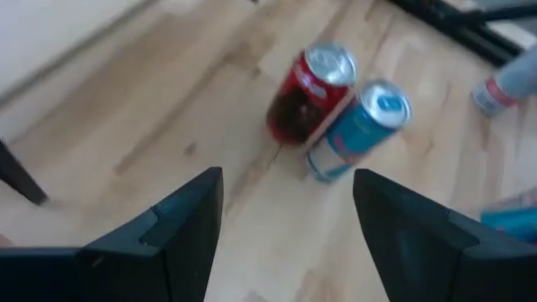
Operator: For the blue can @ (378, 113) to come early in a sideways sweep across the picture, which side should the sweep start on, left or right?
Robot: right
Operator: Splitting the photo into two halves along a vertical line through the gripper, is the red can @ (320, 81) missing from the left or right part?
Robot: left
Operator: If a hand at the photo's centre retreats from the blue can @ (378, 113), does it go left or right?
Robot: left
